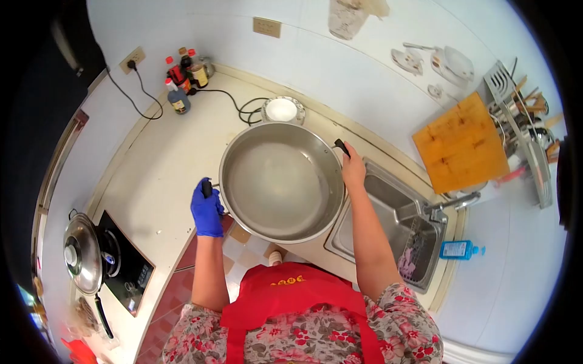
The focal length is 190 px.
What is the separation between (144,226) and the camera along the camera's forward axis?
2.021 feet

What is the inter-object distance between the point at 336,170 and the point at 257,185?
0.241m

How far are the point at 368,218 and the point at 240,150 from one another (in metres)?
0.414

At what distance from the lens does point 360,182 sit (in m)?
0.454

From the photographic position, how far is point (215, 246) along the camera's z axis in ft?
1.136

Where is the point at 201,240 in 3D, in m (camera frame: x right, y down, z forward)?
(-0.170, 0.112, 0.334)

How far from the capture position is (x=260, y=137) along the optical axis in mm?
593

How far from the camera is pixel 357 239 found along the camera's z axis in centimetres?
40.5

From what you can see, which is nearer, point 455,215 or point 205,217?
point 205,217

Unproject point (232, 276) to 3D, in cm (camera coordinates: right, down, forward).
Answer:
(-39.6, 68.6, 122.0)

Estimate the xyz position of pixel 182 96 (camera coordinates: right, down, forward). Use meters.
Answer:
(-0.472, -0.394, 0.682)

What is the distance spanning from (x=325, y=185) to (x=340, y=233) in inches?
9.16

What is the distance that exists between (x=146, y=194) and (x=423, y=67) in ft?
3.749

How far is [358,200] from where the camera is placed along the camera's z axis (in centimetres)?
43.0

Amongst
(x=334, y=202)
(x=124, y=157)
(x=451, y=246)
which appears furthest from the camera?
(x=124, y=157)

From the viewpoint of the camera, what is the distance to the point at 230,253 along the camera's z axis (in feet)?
4.281

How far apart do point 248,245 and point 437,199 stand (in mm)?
1257

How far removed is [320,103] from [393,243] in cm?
86.9

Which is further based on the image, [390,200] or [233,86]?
[390,200]

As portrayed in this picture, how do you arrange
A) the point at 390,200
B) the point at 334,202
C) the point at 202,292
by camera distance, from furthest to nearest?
1. the point at 390,200
2. the point at 334,202
3. the point at 202,292

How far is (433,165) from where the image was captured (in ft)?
1.601

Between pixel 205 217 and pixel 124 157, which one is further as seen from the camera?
pixel 124 157

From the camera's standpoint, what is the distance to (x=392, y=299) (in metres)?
0.217
